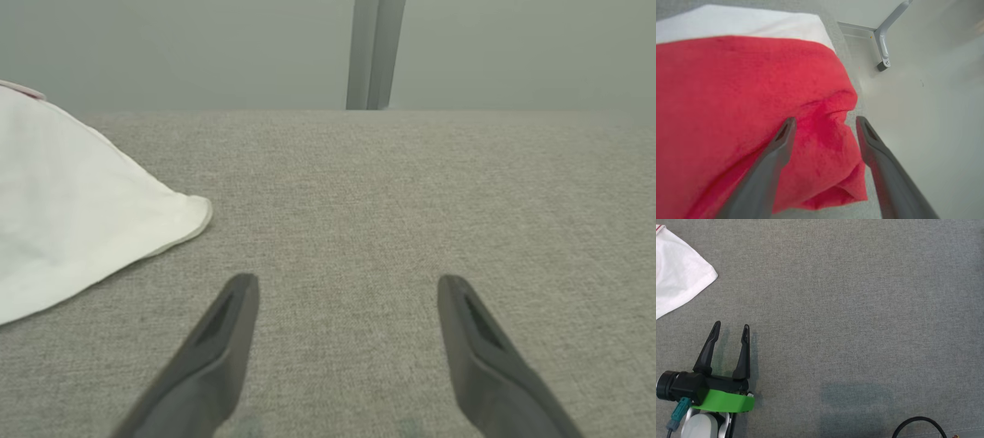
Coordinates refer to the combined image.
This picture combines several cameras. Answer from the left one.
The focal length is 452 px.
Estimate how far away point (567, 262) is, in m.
0.186
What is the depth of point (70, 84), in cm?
49.8
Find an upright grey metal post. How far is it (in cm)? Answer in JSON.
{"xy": [377, 29], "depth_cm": 54.9}
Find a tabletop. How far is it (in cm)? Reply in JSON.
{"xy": [573, 222], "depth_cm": 20.9}
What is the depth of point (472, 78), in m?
0.627
